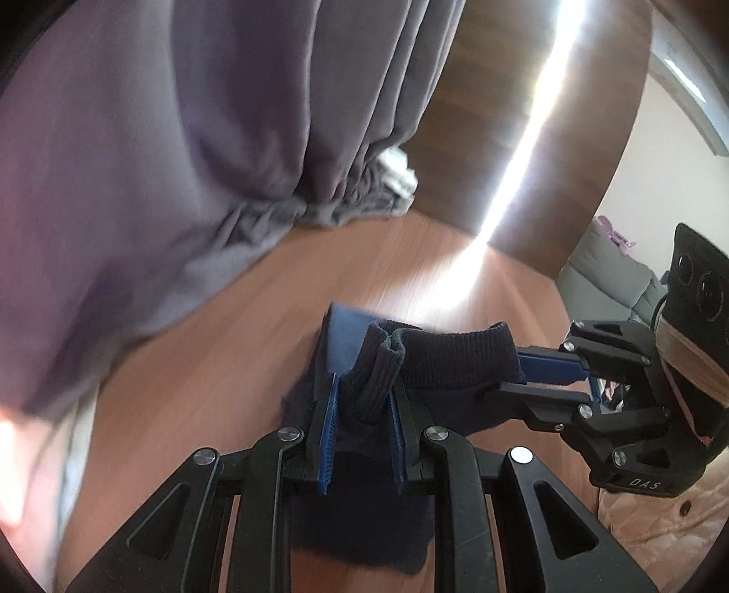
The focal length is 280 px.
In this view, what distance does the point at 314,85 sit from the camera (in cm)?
26.9

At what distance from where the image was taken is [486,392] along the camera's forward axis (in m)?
0.122

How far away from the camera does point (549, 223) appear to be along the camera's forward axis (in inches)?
22.38

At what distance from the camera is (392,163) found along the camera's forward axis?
1.795 feet

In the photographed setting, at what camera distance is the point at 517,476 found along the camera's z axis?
0.186 ft

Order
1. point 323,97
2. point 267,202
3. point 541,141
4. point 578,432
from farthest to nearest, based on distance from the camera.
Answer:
point 541,141
point 267,202
point 323,97
point 578,432

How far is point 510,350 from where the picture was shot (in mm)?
117

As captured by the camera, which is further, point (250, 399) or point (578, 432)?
point (250, 399)

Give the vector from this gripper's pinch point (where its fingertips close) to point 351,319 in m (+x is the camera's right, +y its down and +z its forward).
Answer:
(-0.012, -0.022, 0.165)

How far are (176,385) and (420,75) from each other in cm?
52.0

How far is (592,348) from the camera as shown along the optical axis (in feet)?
0.404

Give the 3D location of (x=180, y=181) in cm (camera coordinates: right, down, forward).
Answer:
(-13.9, -9.5, 16.4)

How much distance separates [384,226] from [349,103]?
297mm

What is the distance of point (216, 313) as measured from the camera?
302 millimetres

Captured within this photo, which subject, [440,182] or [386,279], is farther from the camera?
[440,182]

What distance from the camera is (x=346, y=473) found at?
20.3 cm

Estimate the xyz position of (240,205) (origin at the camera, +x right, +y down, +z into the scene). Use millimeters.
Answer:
(-173, -143, 352)

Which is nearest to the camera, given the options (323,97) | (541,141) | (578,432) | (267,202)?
(578,432)

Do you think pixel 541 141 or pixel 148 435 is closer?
pixel 148 435

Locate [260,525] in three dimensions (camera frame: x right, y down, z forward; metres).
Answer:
(-0.022, 0.048, 0.044)

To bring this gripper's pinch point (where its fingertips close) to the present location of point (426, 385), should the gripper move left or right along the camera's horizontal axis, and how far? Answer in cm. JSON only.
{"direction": "right", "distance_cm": 3.1}

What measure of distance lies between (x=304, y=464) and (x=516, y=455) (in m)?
0.063

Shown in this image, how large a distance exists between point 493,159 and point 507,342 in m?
0.611

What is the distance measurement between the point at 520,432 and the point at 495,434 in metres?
0.040

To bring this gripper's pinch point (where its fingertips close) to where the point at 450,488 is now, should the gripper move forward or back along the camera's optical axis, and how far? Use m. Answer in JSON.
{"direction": "back", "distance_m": 0.075}

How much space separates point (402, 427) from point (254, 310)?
0.919ft

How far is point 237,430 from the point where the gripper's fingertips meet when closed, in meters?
0.160
